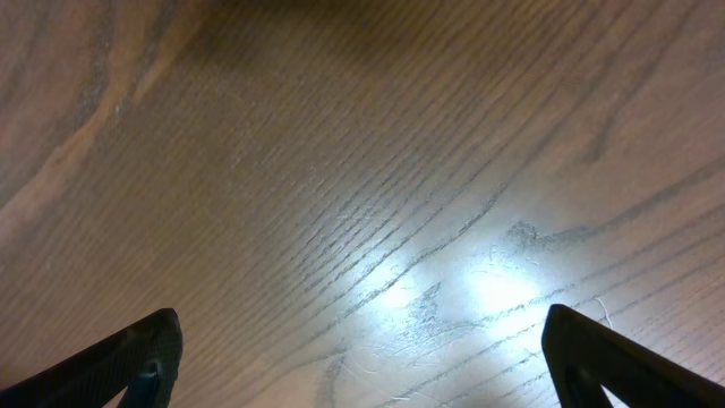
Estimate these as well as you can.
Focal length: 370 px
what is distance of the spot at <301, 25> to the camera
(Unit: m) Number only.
0.170
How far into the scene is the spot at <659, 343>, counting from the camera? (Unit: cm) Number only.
21.2
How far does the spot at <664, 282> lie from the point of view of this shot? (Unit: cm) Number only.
20.0
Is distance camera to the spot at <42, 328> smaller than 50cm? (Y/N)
Y.
